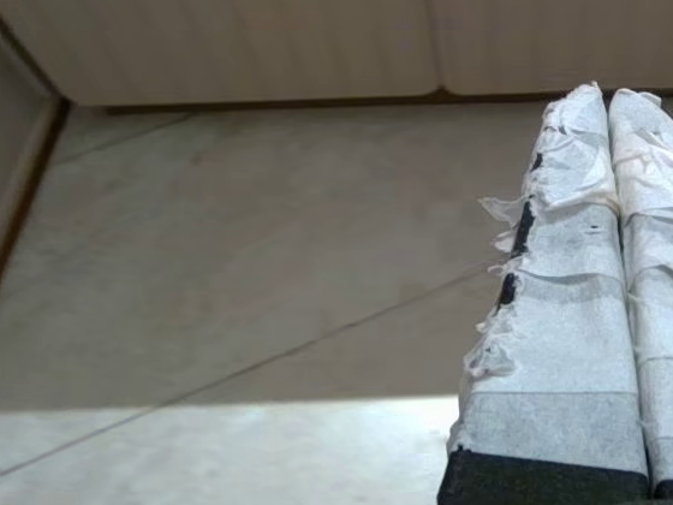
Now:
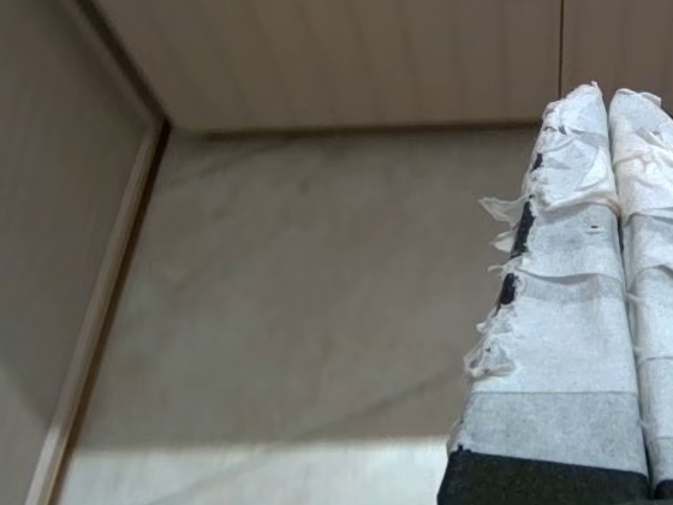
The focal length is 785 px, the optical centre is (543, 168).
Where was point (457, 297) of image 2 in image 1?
[340, 265]
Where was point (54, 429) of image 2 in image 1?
out of view
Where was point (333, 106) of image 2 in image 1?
[220, 81]
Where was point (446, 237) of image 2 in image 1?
[331, 209]
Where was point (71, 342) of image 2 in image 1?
out of view
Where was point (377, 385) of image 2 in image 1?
[250, 349]
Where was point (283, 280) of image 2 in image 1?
[167, 250]
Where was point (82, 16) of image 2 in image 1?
out of view
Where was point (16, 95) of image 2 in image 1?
out of view
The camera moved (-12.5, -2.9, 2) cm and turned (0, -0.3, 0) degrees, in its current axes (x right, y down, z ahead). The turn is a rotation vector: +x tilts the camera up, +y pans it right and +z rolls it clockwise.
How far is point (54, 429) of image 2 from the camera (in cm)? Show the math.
Same point in image 1: out of view, so can't triangulate
Depth by eye ~ 68.6 cm
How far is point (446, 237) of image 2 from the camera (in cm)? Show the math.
Same point in image 1: (331, 209)
Lens distortion: small
Corrected for the turn = (331, 209) rotated by (0, 0.3, 0) degrees = (335, 209)
Shift in x = 335 - 446 = -111 px
Pixels from centre = 335 - 543 = -208 px
Depth = (focal length * move right - pixels from centre * move ahead) / shift = (785 * (-12.5) - (-208) * 2) / (-111) = (-9812.5 - (-416)) / (-111) = -9396.5 / (-111) = 84.7 cm
